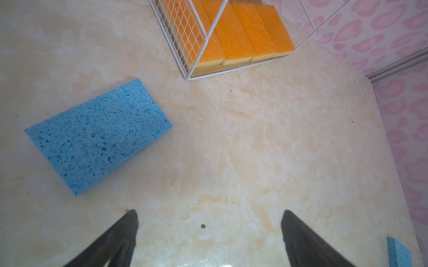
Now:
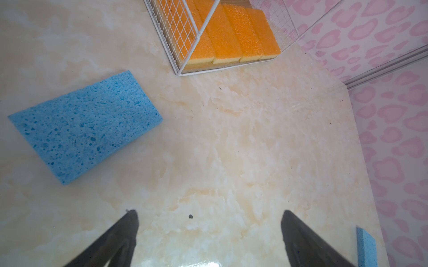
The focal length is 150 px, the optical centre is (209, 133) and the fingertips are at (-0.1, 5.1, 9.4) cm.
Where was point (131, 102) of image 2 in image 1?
[140, 110]
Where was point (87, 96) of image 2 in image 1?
[97, 106]
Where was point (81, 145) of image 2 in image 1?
[92, 156]
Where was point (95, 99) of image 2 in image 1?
[105, 109]
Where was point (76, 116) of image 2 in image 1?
[87, 126]
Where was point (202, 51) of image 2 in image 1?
[211, 53]
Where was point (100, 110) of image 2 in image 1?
[110, 119]
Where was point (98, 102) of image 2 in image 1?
[108, 111]
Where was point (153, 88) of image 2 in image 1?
[163, 94]
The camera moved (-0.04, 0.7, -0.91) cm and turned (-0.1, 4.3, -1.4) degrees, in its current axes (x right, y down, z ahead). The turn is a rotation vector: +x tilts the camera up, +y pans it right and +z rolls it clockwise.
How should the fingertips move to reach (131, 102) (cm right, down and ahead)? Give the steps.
Match in image 1: (140, 110)
Lens distortion: small
Without the rotation = (140, 110) rotated by (0.1, -4.3, 1.4) degrees = (126, 107)
Shift in x = 126 - 131 = -5 px, too small to triangulate
Depth ≈ 19.2 cm
Right of the camera ≈ -9.9 cm
Down from the camera ≈ -3.7 cm
From the fingertips = (right, down, depth) - fingertips = (-9.9, -3.7, 19.2) - (-0.1, 5.1, 9.4) = (-9.8, -8.8, 9.8) cm
Between the fingers? no
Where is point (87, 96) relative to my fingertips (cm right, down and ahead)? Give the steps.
Match in image 1: (97, 106)
Lens distortion: small
Without the rotation = (97, 106) rotated by (0.1, -4.3, 1.4) degrees = (79, 101)
Shift in x = 79 - 87 = -8 px, too small to triangulate
Depth ≈ 17.0 cm
Right of the camera ≈ -13.8 cm
Down from the camera ≈ -3.9 cm
From the fingertips = (right, down, depth) - fingertips = (-13.8, -3.9, 17.0) - (-0.1, 5.1, 9.4) = (-13.7, -9.0, 7.6) cm
Between the fingers? no
